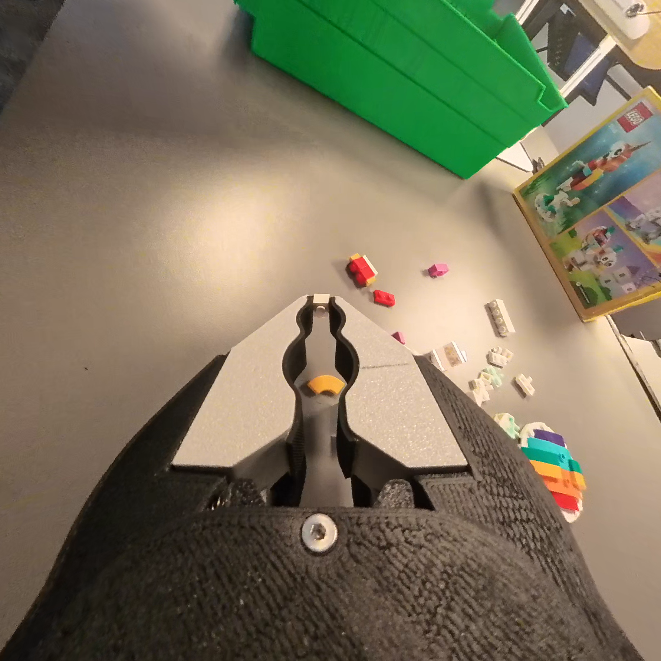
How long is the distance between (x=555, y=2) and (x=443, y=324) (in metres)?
1.69

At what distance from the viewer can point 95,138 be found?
6.20 inches

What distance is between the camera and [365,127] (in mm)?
299

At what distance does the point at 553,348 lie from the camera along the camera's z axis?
30.0 centimetres

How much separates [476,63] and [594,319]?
300 mm

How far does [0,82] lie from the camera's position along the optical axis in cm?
90.6

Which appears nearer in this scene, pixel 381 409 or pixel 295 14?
pixel 381 409

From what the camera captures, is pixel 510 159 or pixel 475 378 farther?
pixel 510 159

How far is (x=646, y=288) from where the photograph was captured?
308 millimetres

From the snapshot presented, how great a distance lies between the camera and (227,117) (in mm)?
213

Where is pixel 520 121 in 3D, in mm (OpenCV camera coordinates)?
(183, -202, 289)

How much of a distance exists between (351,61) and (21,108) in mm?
240

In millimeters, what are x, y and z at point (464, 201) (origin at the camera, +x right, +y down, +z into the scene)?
(151, -146, 338)

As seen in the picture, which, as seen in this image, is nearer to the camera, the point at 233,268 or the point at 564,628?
the point at 564,628

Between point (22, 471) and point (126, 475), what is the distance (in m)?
0.07

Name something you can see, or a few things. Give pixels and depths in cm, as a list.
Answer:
- tiny white brick [321,299]: 14.2 cm
- green bin [390,74]: 26.1 cm
- red plate [383,298]: 21.0 cm
- rainbow disc [552,466]: 20.8 cm
- pink brick [438,269]: 24.6 cm

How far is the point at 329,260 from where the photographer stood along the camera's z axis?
0.671ft

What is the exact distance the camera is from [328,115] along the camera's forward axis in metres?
0.28
